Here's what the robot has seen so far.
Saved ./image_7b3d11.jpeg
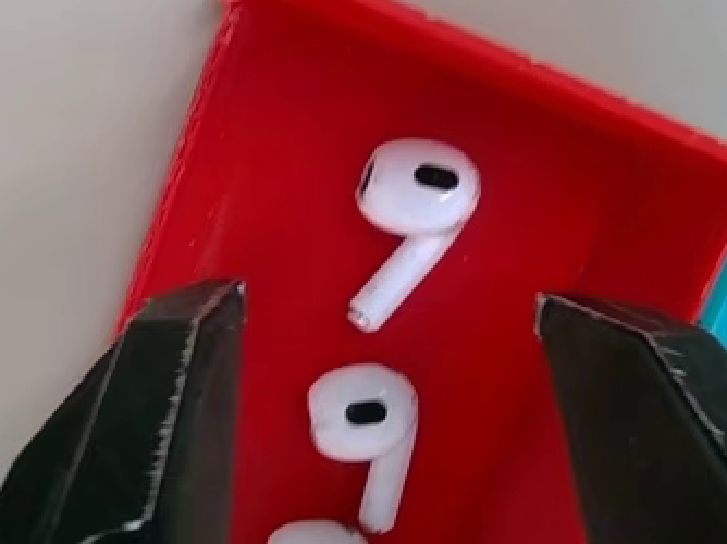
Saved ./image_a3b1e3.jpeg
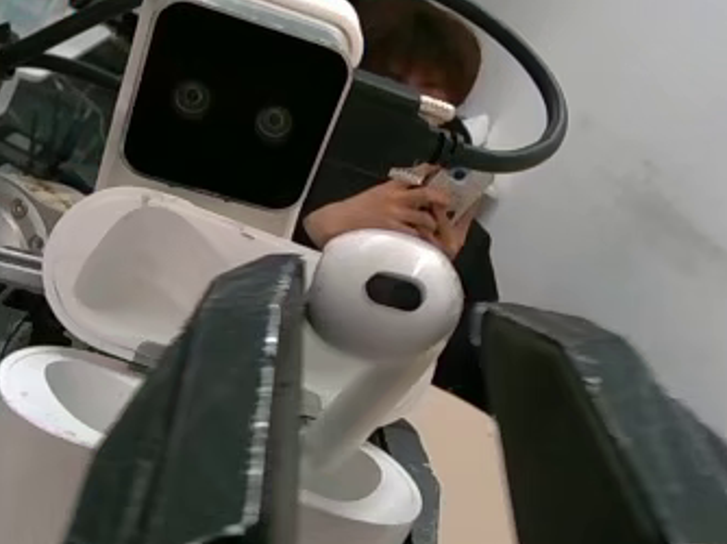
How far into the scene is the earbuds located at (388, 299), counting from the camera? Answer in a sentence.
As far as I can tell, the earbuds located at (388, 299) are 0.097 m from the camera.
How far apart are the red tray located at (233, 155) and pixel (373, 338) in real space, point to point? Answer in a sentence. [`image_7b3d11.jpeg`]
A straight line from the red tray located at (233, 155) to pixel (373, 338) would be 0.037 m long.
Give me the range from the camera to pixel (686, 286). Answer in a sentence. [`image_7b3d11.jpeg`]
Pixel (686, 286) is at a depth of 0.120 m.
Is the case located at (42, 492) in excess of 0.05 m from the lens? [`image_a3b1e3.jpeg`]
Yes.
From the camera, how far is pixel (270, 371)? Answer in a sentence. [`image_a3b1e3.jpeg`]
Measured from the camera, pixel (270, 371) is 0.070 m away.
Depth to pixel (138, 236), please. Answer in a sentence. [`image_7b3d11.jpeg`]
Pixel (138, 236) appears at a camera distance of 0.128 m.
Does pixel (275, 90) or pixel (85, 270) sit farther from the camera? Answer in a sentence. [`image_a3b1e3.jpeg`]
Looking at pixel (275, 90) and pixel (85, 270), the one further back is pixel (275, 90).
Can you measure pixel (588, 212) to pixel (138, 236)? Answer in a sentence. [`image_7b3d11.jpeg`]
Measured in 3D, the distance from pixel (588, 212) to pixel (138, 236) is 0.070 m.
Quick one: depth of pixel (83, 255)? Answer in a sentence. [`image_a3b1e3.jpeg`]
Measured from the camera, pixel (83, 255) is 0.150 m away.
